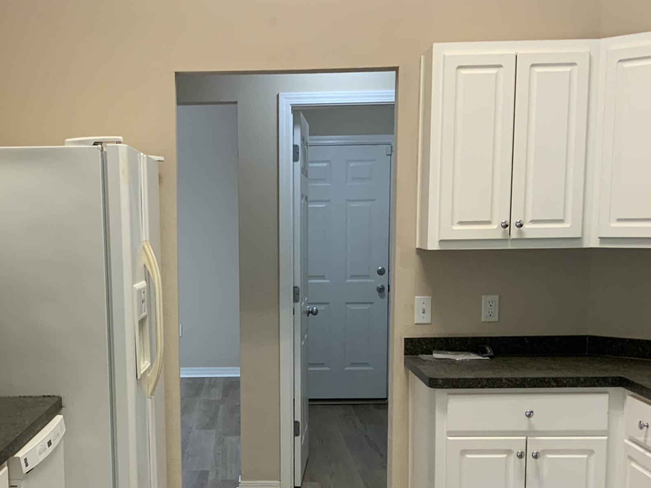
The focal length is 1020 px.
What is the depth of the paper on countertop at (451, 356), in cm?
420.8
